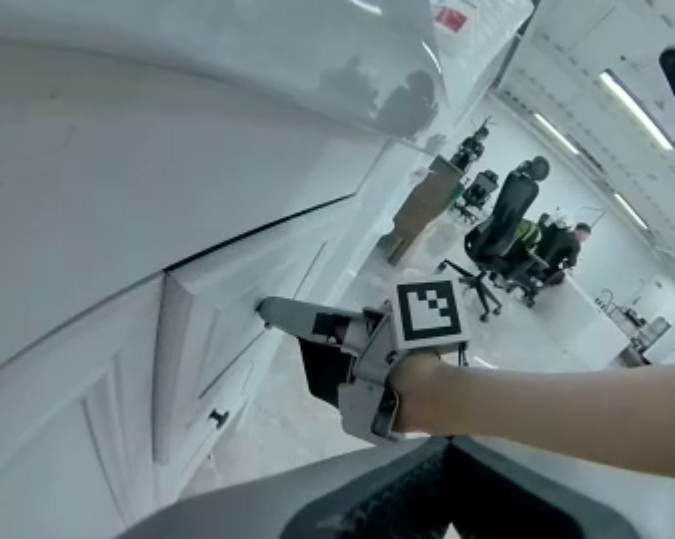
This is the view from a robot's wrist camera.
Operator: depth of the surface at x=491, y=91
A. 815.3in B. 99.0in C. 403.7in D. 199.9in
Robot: D.
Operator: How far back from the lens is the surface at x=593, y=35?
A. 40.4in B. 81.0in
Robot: B.
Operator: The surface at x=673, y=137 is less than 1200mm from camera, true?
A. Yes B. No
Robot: B.
